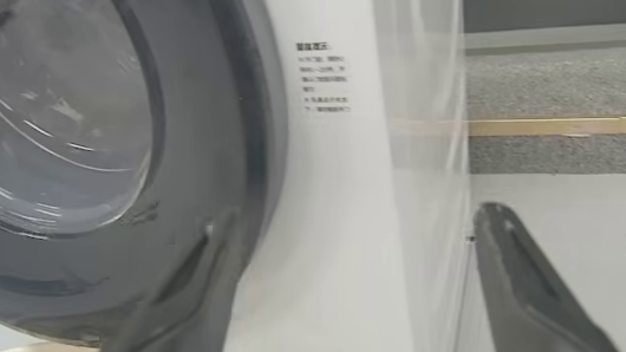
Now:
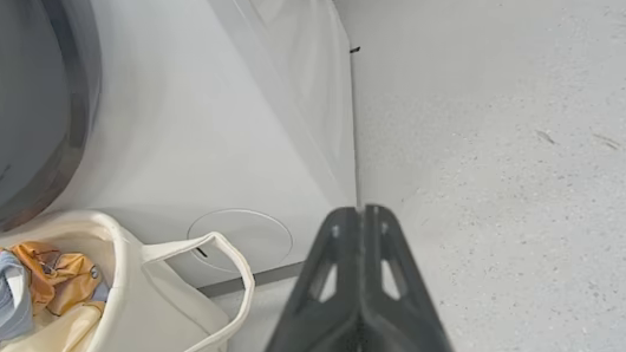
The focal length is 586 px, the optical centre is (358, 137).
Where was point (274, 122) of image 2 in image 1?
[406, 345]
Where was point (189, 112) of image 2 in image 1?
[325, 305]
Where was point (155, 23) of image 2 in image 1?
[335, 217]
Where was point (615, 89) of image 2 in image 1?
out of view
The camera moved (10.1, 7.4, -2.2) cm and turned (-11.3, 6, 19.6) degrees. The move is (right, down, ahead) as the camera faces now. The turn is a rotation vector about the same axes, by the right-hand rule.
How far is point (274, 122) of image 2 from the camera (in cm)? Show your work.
Same point in image 1: (406, 345)
Lens distortion: small
With the camera's turn undone = (406, 345) rotated by (11.3, -6, -19.6) degrees = (389, 207)
Shift in x = 389 - 274 = 115 px
Pixels from centre = 389 - 358 = 31 px
Depth = (focal length × move right - pixels from centre × move ahead) / shift = (586 × 10.1 - 31 × (-2.2)) / 115 = (5918.6 - (-68.2)) / 115 = 5986.8 / 115 = 52.1 cm
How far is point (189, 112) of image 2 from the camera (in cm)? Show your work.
Same point in image 1: (325, 305)
Lens distortion: small
With the camera's turn undone = (325, 305) rotated by (11.3, -6, -19.6) degrees = (304, 199)
Shift in x = 304 - 189 = 115 px
Pixels from centre = 304 - 358 = -54 px
Depth = (focal length × move right - pixels from centre × move ahead) / shift = (586 × 10.1 - (-54) × (-2.2)) / 115 = (5918.6 - 118.8) / 115 = 5799.8 / 115 = 50.4 cm
